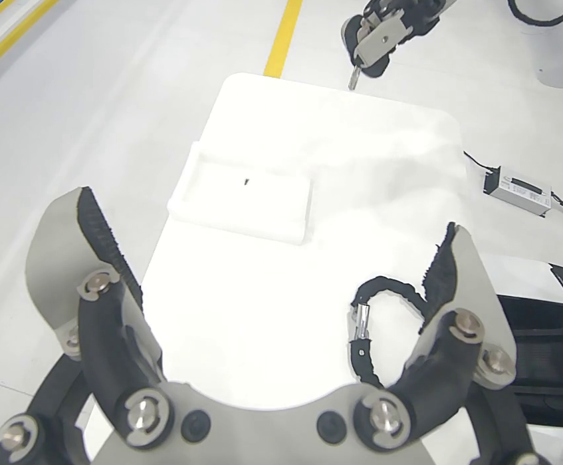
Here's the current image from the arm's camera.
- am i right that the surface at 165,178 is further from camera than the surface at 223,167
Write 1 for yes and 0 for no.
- 1
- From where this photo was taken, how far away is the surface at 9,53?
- about 1.63 m
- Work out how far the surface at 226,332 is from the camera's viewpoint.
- about 0.52 m
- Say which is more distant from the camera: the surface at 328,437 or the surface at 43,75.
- the surface at 43,75
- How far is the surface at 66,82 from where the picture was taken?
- about 1.55 m
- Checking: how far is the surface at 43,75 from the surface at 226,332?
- about 1.89 m
